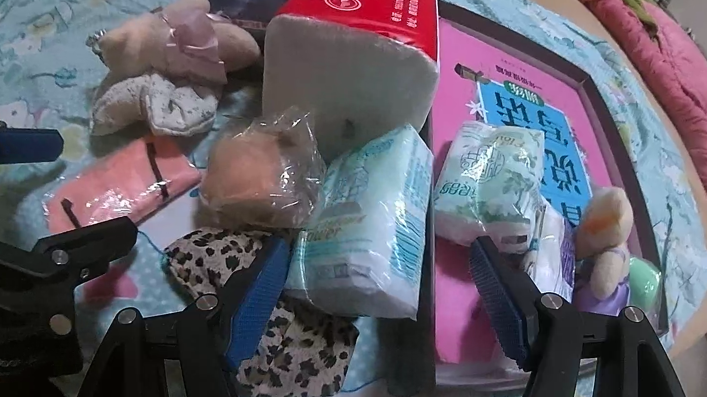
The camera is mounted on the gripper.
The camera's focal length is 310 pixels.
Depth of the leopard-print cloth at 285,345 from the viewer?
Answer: I'd estimate 9.8cm.
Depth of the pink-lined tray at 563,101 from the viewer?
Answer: I'd estimate 29.1cm.
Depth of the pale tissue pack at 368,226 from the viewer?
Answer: I'd estimate 10.2cm.
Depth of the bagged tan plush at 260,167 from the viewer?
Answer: I'd estimate 11.4cm.
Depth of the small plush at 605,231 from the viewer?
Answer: I'd estimate 13.5cm.
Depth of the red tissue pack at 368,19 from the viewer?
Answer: I'd estimate 11.3cm.
